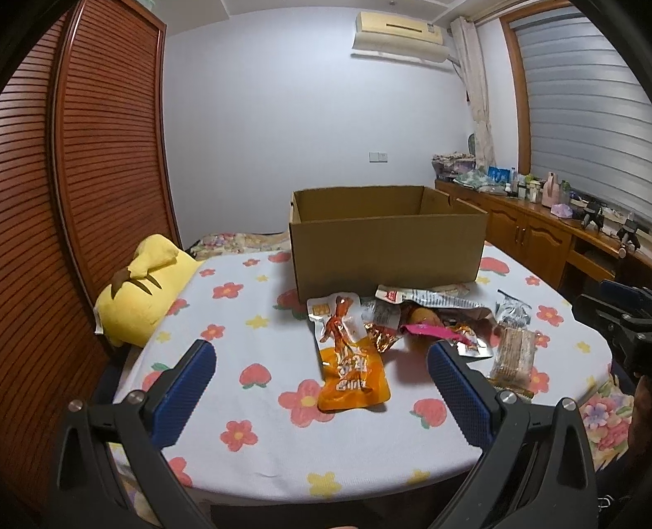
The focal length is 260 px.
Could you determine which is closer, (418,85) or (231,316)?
(231,316)

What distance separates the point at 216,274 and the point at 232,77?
2.08 metres

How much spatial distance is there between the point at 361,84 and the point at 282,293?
7.143ft

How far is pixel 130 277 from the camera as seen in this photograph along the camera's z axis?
511 millimetres

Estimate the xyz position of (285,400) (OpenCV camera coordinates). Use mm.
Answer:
(-39, 131, 219)

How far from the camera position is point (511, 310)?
28.0 cm

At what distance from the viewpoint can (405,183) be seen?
2.23 metres

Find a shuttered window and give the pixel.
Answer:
(589, 118)

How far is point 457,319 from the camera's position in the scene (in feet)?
0.97

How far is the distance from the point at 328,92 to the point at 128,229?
186.4 cm

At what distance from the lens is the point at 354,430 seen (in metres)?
0.18

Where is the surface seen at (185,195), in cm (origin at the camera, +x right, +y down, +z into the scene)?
(-127.6, -64.0, 200.7)

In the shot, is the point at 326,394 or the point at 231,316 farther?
the point at 231,316

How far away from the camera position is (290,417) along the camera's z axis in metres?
0.20

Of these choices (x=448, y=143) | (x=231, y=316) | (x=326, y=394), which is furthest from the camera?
(x=448, y=143)

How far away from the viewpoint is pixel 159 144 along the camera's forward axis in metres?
0.96

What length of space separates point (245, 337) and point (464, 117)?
8.986 feet

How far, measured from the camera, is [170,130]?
172.9 centimetres
